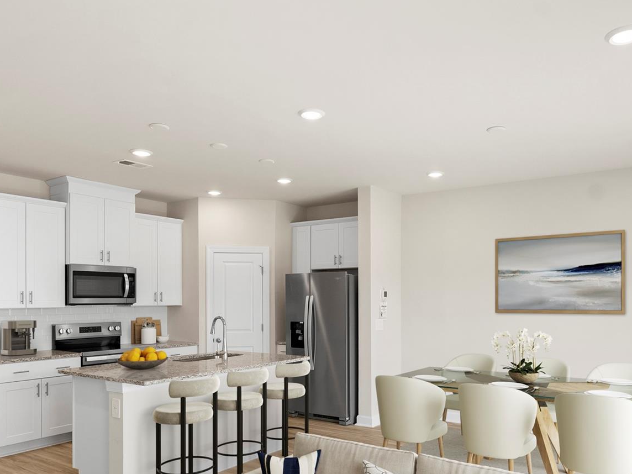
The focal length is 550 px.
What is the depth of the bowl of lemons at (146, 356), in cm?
409.4
